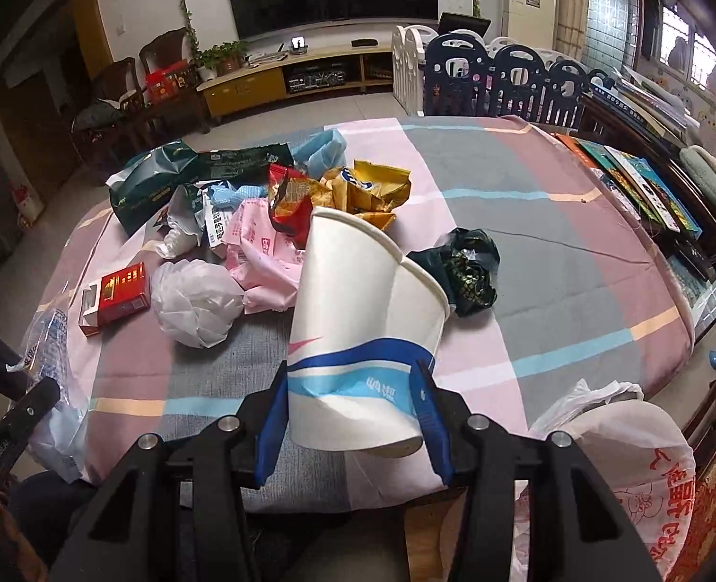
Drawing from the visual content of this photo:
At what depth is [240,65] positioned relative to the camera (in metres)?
1.609

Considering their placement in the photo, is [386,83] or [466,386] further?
[386,83]

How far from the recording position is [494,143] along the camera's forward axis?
393 millimetres

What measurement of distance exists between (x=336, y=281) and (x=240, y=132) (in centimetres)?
209.5

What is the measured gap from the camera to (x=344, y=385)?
9.5cm

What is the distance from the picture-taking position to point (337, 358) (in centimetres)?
9.5

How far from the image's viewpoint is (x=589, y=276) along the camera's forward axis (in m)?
0.233

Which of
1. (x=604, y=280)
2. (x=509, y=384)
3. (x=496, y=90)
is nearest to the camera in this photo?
(x=509, y=384)

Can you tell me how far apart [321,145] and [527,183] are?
0.273 meters

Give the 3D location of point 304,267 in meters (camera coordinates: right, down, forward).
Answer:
(-0.019, -0.008, 0.102)

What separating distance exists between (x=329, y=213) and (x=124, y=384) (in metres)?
0.267

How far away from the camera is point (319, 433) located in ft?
0.287

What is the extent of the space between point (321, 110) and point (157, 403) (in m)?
2.035

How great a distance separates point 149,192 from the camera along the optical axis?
1.065 feet

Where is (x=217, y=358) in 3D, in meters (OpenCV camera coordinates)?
(-0.116, 0.056, 0.217)

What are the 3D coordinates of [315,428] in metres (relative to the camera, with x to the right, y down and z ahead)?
(-0.014, 0.046, 0.088)

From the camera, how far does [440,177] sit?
33.6 centimetres

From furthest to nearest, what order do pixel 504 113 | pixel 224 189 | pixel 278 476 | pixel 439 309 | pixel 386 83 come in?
pixel 386 83 → pixel 504 113 → pixel 224 189 → pixel 278 476 → pixel 439 309

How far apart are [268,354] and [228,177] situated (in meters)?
0.275

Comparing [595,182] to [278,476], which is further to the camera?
[595,182]

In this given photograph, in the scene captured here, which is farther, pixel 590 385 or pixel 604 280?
pixel 604 280

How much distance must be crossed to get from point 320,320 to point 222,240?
20.0 centimetres

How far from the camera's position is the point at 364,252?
0.106 m
